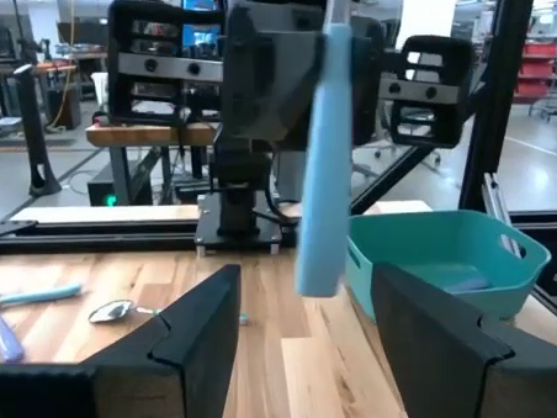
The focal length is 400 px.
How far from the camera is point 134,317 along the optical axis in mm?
445

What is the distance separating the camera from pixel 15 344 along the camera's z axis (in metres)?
0.392

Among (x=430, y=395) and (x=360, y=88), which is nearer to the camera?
(x=430, y=395)

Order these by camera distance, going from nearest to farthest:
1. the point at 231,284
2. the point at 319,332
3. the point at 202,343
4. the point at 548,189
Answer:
the point at 202,343
the point at 231,284
the point at 319,332
the point at 548,189

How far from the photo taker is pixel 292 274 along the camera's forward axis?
53.2cm

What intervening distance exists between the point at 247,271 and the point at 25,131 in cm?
328.7

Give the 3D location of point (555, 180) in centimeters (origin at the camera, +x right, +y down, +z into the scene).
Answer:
(224.1, -22.9, 322.5)

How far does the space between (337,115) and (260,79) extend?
0.060m

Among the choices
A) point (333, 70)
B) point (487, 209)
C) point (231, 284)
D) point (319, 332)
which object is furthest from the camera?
point (487, 209)

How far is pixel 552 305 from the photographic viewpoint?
46.6 cm

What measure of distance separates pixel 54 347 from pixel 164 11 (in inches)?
13.95

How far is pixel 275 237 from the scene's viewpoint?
0.588 metres

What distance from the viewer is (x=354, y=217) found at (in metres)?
0.507

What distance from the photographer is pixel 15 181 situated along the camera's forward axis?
11.681ft

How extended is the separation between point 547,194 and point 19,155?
505.3cm

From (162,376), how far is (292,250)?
54.7cm

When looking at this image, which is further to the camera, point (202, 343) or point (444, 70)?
point (444, 70)

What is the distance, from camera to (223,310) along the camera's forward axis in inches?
3.14

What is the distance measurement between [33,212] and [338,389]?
608 millimetres

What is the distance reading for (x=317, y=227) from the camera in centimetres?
12.4

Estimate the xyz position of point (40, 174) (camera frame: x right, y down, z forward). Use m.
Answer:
(-1.960, -0.283, 3.248)

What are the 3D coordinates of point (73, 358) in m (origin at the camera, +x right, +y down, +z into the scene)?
(-0.200, 0.146, 0.384)

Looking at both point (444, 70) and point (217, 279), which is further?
point (444, 70)
